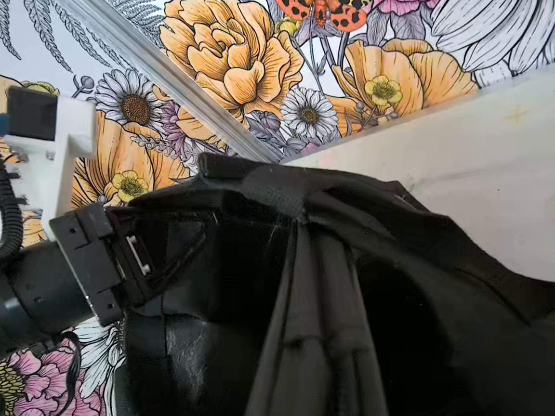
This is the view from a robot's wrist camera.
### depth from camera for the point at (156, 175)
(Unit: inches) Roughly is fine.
26

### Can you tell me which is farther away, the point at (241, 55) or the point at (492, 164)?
point at (241, 55)

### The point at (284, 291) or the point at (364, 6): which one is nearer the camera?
point at (284, 291)

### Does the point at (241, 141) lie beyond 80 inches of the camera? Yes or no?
No

